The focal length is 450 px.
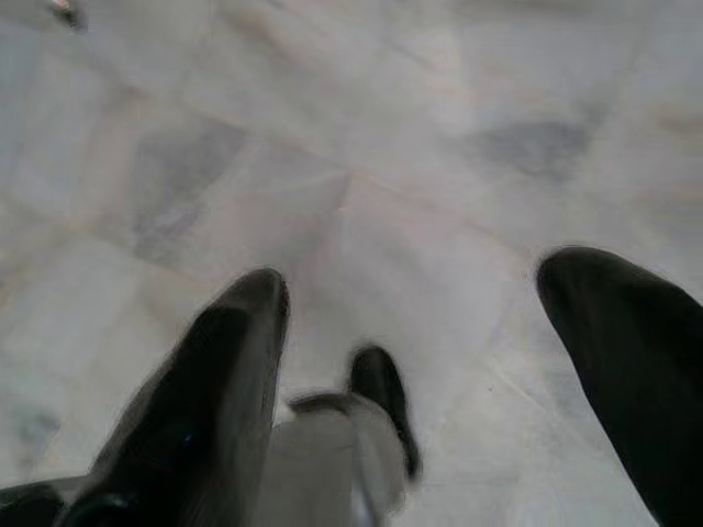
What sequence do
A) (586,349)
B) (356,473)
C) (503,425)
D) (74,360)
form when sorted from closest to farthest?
(586,349) < (356,473) < (503,425) < (74,360)

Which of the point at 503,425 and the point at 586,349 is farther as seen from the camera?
the point at 503,425

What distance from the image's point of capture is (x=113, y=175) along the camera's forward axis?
0.793 meters

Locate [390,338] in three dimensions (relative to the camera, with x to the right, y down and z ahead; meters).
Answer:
(0.055, 0.112, 0.635)

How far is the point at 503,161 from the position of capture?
628 mm

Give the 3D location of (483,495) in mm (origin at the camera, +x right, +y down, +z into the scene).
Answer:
(180, 320, 604)

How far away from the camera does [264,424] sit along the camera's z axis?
0.080 metres

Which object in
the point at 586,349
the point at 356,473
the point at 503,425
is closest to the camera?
the point at 586,349

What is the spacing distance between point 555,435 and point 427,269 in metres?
0.278

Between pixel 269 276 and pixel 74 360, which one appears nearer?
pixel 269 276

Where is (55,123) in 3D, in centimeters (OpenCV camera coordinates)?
(-55.4, -25.5, 83.1)

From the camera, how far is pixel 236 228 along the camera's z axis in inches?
26.89

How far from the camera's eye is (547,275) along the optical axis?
0.318 feet

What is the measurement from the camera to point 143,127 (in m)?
0.795

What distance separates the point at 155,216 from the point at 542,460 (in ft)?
2.269

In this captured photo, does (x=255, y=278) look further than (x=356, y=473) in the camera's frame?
No

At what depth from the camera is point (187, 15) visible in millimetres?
804

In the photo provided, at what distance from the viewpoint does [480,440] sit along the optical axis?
23.91 inches

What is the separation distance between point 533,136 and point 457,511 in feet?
1.732

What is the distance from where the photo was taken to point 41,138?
2.732 ft

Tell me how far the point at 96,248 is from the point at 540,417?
0.760 m

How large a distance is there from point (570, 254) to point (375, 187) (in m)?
0.562

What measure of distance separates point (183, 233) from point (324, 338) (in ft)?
0.937
